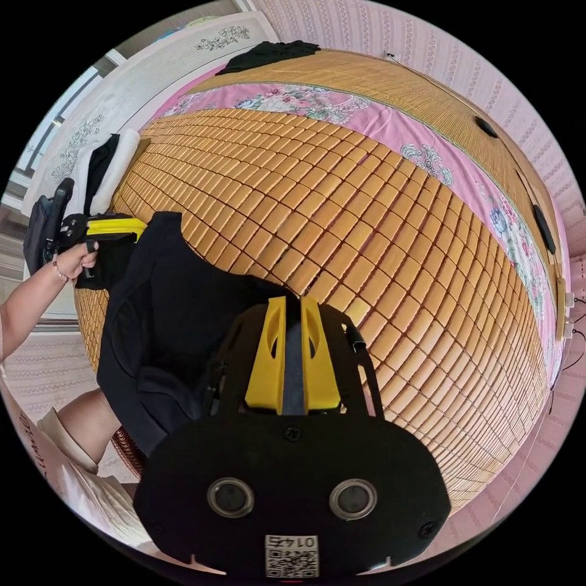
how far is pixel (x=221, y=212) from pixel (x=199, y=259) in real life
Answer in centimetres. Roughly is fine.
=> About 8 centimeters apart.
Find the distance between pixel (x=321, y=190) and the camera. Answer in centimetres. Roughly is fine.
=> About 20 centimeters.
From where this photo was taken, how far away is pixel (x=408, y=318), in centimetres? Roughly is fine.
=> Maybe 17 centimeters.
